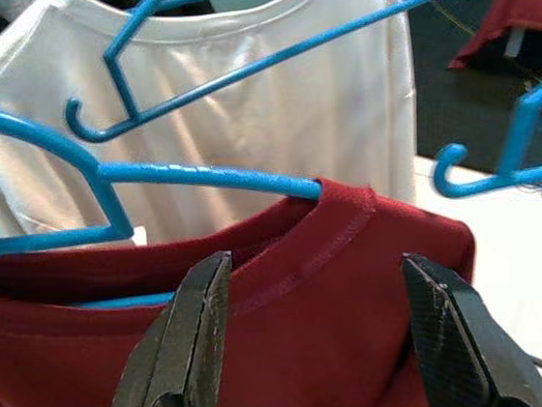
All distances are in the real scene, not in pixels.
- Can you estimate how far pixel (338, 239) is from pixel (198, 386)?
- ~3.6 inches
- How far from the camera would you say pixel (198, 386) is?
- ~2.9 inches
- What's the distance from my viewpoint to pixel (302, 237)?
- ~6.0 inches
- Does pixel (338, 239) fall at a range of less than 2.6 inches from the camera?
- no
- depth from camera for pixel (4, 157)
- ~11.9 inches
